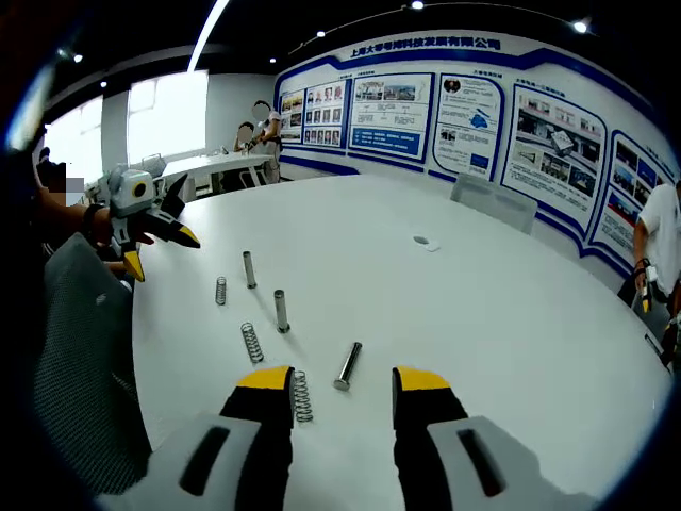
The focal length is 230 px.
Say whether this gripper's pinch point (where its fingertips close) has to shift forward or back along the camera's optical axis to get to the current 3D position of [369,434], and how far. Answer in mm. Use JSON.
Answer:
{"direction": "forward", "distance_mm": 34}

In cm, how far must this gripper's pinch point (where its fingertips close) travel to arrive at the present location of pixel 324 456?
10.6

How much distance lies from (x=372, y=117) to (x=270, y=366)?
9.318 feet

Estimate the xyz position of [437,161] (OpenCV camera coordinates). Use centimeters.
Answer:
(92.8, -102.0, 195.1)

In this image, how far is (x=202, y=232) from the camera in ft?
1.541

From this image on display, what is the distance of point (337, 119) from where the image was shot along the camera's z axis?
2.726 m

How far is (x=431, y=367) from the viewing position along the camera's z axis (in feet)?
0.742

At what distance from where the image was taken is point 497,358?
232 mm

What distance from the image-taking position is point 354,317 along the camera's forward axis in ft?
0.950

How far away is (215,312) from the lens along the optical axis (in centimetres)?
26.8

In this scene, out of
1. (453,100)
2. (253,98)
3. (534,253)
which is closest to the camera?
(534,253)

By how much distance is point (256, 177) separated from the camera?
2048 mm

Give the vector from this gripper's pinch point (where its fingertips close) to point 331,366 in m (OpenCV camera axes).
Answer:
(-0.019, 0.049, 0.098)

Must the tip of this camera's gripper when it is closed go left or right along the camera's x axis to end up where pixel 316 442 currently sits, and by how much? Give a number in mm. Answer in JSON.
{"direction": "left", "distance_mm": 29}

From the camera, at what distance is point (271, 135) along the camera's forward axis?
2.200 metres

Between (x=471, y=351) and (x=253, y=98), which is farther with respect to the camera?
(x=253, y=98)

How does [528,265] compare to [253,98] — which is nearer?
[528,265]

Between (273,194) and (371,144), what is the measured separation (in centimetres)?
217.6

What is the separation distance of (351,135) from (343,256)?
2804 millimetres

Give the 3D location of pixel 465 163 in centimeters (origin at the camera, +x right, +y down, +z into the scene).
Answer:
(112.6, -93.3, 173.7)

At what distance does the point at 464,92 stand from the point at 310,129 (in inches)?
100.90

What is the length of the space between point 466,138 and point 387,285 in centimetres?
202.5

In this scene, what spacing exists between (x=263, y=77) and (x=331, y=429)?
17.902 ft

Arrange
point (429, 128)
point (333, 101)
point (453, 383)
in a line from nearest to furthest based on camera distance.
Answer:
point (453, 383)
point (429, 128)
point (333, 101)

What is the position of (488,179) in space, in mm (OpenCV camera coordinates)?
(1294, -754, 1622)

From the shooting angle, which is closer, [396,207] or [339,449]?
[339,449]

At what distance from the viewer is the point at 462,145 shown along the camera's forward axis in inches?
66.29
